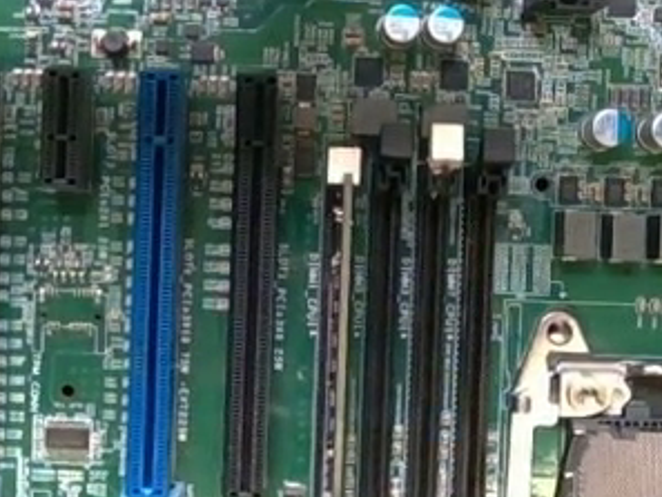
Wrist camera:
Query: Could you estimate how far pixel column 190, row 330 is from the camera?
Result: That's 7.6 in.
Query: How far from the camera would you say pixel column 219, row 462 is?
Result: It's roughly 7.7 in from the lens.
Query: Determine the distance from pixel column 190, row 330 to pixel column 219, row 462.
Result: Close to 1.2 in.
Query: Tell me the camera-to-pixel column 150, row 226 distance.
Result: Depth: 7.1 in.
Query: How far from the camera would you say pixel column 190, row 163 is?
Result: It's roughly 7.5 in from the lens.
